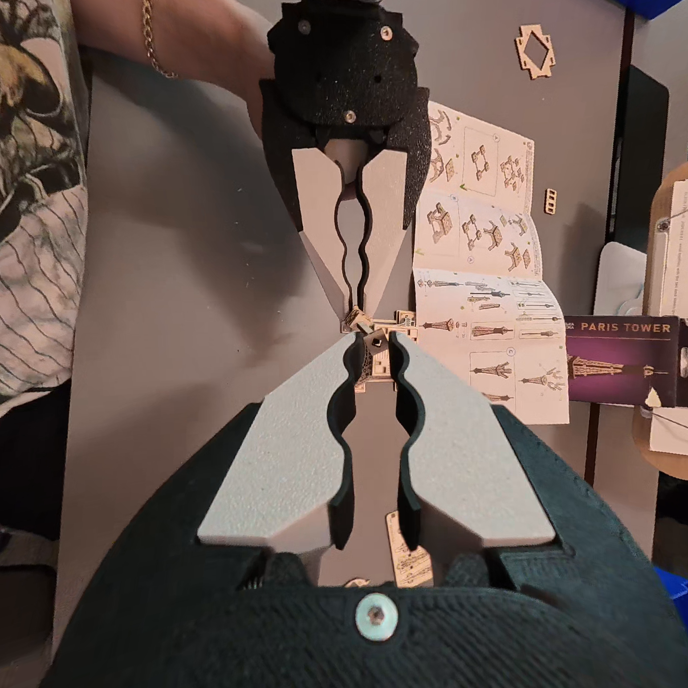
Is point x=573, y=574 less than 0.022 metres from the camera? No.
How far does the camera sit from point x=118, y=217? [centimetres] Approx. 30.0 centimetres.
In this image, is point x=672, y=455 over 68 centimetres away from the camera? No.
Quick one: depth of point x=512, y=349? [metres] Approx. 0.371 metres.
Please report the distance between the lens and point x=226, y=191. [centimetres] Approx. 32.5 centimetres.
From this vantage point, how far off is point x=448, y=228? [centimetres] Approx. 38.6 centimetres.
